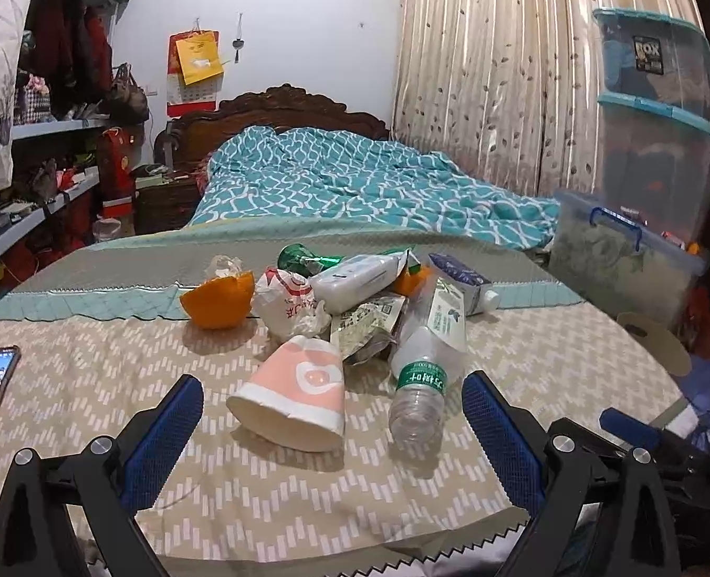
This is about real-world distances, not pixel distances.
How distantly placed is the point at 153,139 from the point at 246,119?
2.318 feet

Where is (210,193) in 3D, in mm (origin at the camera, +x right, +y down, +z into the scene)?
(-570, -383, 1154)

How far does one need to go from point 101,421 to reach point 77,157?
77.73 inches

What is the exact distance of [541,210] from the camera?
951mm

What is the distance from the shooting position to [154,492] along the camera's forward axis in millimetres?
60

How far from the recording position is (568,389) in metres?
0.30

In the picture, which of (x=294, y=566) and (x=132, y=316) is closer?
(x=294, y=566)

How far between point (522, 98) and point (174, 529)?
75.86 inches

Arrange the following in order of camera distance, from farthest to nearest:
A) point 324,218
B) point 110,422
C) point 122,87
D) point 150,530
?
point 122,87 > point 324,218 > point 110,422 > point 150,530

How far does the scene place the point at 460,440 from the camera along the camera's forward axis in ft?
0.80

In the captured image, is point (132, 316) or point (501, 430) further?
point (132, 316)

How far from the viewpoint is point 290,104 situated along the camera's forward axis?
2077 mm

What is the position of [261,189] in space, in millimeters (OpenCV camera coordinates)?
(-378, -405, 1231)

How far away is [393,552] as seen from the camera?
6.11 inches

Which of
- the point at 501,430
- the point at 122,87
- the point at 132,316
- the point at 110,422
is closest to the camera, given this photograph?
the point at 501,430

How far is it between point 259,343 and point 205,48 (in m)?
2.37

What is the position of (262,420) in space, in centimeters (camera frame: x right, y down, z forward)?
(-6.6, 9.6, 21.3)

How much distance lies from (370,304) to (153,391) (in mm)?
237

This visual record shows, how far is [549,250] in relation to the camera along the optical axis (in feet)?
2.69

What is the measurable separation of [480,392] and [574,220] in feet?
2.65

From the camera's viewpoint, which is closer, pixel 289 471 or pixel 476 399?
pixel 476 399

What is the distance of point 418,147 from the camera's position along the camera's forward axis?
7.323ft

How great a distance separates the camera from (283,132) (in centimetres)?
211.0
